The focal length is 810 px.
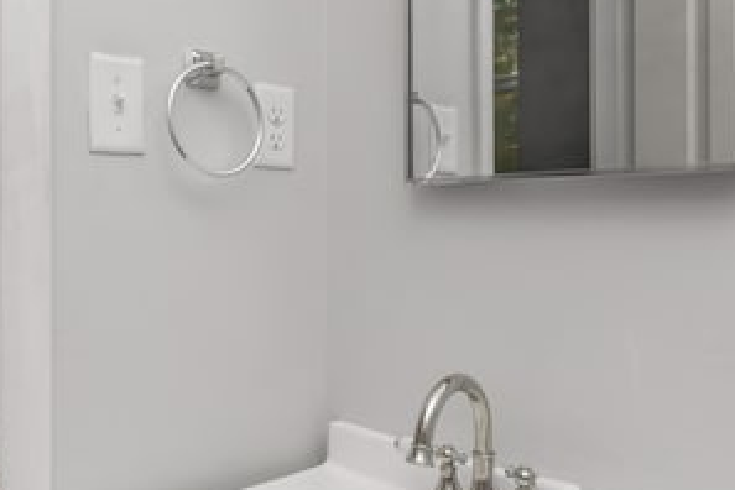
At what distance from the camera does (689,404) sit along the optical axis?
871mm

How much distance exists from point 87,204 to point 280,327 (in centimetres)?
36

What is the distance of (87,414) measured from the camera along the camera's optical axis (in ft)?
3.09

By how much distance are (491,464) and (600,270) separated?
0.82ft

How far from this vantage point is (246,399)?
1120mm

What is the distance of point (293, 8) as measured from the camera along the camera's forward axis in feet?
3.80

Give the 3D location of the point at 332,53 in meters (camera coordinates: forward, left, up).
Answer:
(1.20, 0.05, 0.29)

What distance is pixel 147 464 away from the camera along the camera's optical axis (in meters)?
1.01

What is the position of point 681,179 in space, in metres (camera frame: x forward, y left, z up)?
(0.86, -0.32, 0.07)

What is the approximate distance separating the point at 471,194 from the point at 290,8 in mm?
388

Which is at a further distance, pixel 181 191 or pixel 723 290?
pixel 181 191

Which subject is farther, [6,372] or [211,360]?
[211,360]

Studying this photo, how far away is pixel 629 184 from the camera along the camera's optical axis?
902mm

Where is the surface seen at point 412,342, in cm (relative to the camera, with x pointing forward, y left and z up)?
(112, -6, -13)

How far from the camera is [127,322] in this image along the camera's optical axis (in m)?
0.97

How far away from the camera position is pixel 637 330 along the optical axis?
904mm

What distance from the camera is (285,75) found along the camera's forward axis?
45.3 inches

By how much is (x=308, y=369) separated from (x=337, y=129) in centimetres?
36

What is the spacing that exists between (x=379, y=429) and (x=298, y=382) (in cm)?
13

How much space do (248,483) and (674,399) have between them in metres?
0.57
